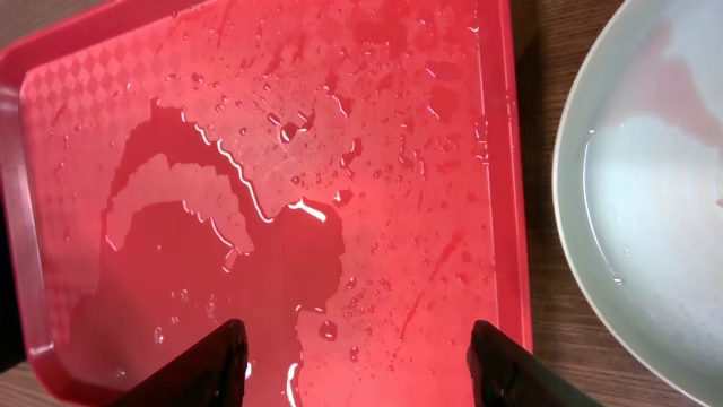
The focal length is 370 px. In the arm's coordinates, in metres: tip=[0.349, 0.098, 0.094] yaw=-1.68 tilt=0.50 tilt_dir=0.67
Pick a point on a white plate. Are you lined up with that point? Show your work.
White plate: pixel (638, 148)
Going straight down, the gripper lands at: (429, 256)
Offset right in the image ≈ 0.083 m
Offset up in the image ≈ 0.053 m
Image right, in the arm's axes = (cos(yaw), sin(yaw)) = (cos(-1.68), sin(-1.68)) = (-0.109, -0.994)
Image up, in the arm's axes = (-sin(yaw), cos(yaw)) = (0.994, -0.109)
Move = offset right * image right + offset up * image up = 0.083 * (-0.109, -0.994) + 0.053 * (0.994, -0.109) = (0.044, -0.088) m
New position = tip + move = (0.349, 0.098) + (0.044, -0.088) = (0.393, 0.010) m
Distance to move = sqrt(0.044^2 + (-0.088)^2) = 0.098 m
Lined up (within 0.02 m)? 0.098 >= 0.02, so no
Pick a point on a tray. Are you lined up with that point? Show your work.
Tray: pixel (260, 148)
Going straight down, the gripper lands at: (429, 256)
Offset right in the image ≈ -0.104 m
Offset up in the image ≈ 0.057 m
Image right, in the arm's axes = (cos(yaw), sin(yaw)) = (cos(-1.68), sin(-1.68)) = (-0.109, -0.994)
Image up, in the arm's axes = (-sin(yaw), cos(yaw)) = (0.994, -0.109)
Move = offset right * image right + offset up * image up = -0.104 * (-0.109, -0.994) + 0.057 * (0.994, -0.109) = (0.068, 0.097) m
New position = tip + move = (0.349, 0.098) + (0.068, 0.097) = (0.417, 0.195) m
Distance to move = sqrt(0.068^2 + 0.097^2) = 0.118 m
Lined up (within 0.02 m)? 0.118 >= 0.02, so no
